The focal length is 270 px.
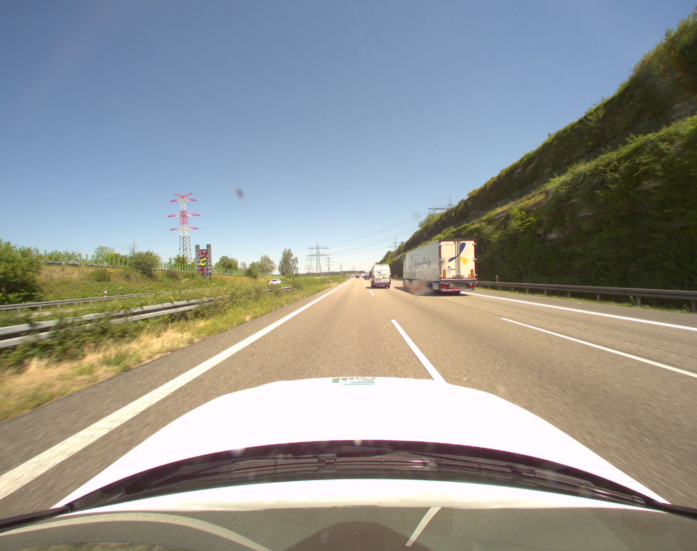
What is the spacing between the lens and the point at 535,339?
6169mm

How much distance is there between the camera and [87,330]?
5449 mm

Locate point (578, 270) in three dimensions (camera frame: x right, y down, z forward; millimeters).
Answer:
(15862, -362, 18799)

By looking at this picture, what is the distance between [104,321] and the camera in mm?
5588

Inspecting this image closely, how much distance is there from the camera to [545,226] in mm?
23087

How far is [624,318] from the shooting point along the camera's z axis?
8.76 meters

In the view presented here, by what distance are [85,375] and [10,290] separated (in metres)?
28.1

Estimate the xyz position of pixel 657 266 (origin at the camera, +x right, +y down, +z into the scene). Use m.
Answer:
(15.68, -0.45, 13.80)

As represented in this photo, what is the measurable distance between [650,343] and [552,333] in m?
1.65

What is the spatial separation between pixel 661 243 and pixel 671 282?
2.35m

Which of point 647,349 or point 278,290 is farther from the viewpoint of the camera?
point 278,290

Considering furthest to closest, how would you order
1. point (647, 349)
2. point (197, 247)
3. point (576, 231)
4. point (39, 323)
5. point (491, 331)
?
point (197, 247)
point (576, 231)
point (491, 331)
point (647, 349)
point (39, 323)

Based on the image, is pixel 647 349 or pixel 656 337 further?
pixel 656 337

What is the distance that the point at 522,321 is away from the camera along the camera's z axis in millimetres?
8511

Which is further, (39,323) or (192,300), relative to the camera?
(192,300)

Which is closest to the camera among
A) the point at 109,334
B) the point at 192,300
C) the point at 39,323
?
the point at 39,323

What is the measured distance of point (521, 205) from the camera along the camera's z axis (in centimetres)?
2702

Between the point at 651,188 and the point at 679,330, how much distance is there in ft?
39.3

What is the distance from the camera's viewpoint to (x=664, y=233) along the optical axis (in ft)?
44.7

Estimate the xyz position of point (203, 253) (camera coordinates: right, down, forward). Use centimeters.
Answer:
(-2674, -400, 5086)

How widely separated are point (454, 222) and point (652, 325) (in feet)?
188

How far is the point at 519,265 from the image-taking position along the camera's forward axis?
2475cm

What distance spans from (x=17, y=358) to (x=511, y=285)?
83.0 ft
